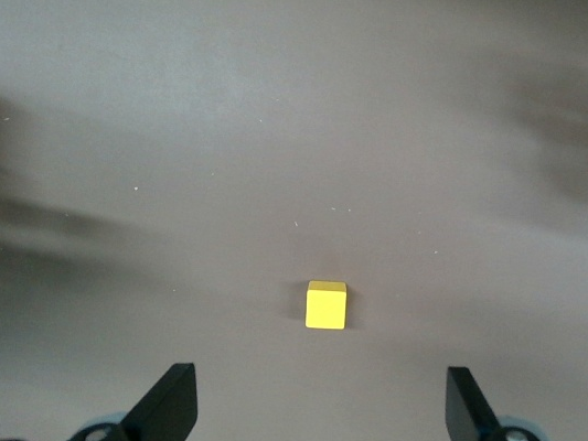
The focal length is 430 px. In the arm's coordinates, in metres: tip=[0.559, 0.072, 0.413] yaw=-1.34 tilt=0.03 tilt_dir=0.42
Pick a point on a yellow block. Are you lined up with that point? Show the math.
Yellow block: pixel (324, 297)
Spot straight below the gripper: (344, 239)
Error right in the image ≈ -0.025 m
Error up in the image ≈ -0.067 m
Image right, in the arm's axes = (cos(yaw), sin(yaw)) = (cos(-1.34), sin(-1.34)) = (0.229, -0.973)
Image up, in the arm's axes = (-sin(yaw), cos(yaw)) = (0.973, 0.229)
Move = error right × image right + error up × image up = -0.025 × (0.229, -0.973) + (-0.067) × (0.973, 0.229) = (-0.071, 0.009) m
Goal = tip + move = (0.559, 0.072) + (-0.071, 0.009) = (0.488, 0.081) m
Distance to move = √((-0.071)² + 0.009²) = 0.072 m
Lined up (within 0.02 m)? 0.072 ≥ 0.02, so no
